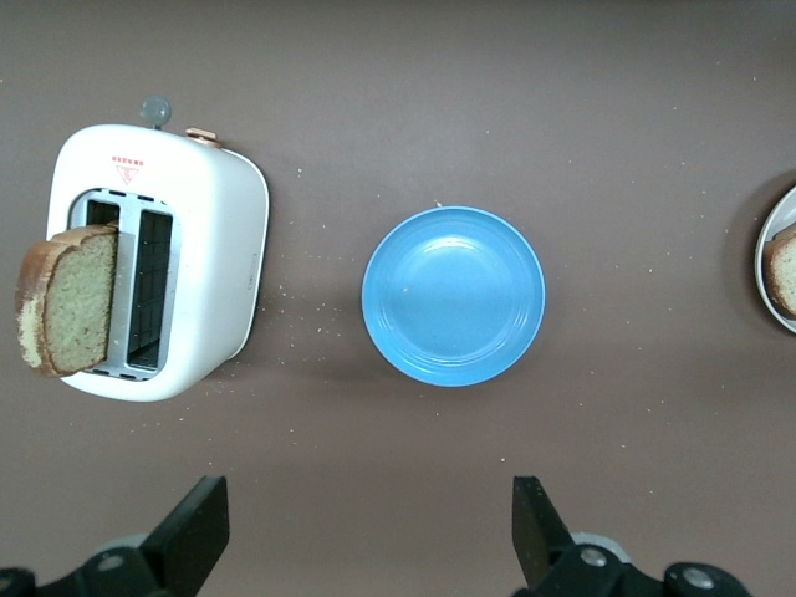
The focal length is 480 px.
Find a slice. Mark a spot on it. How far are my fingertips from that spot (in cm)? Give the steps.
Where the fingertips would meet: pixel (372, 486), depth ≈ 16.4 cm
Slice: pixel (67, 273), depth ≈ 32.6 cm
Ahead = object depth - fingertip depth = 32.6 - 16.4 = 16.2 cm
Right of the fingertips ≈ -21.8 cm
Down from the fingertips ≈ -8.3 cm
Distance = √(ahead² + right² + down²) = √(16.2² + (-21.8)² + (-8.3)²) = 28.4 cm
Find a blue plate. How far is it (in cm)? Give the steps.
Position in the image: (454, 280)
Edges: (362, 296), (544, 296)
Apparent size = 544 - 362 = 182 px
Physical size ≈ 19.7 cm
Distance from the camera = focal length × physical size / apparent size = 480 × 19.7 / 182 = 52.0 cm
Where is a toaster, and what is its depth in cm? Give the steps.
Position in the image: (187, 199)
Edges: (145, 400), (164, 131)
Apparent size = √((164 - 145)² + (400 - 131)²) = 270 px
Physical size ≈ 21.6 cm
Distance from the camera = focal length × physical size / apparent size = 480 × 21.6 / 270 = 38.4 cm
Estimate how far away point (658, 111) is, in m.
0.513
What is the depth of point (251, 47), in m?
0.497
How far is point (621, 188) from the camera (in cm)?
52.7
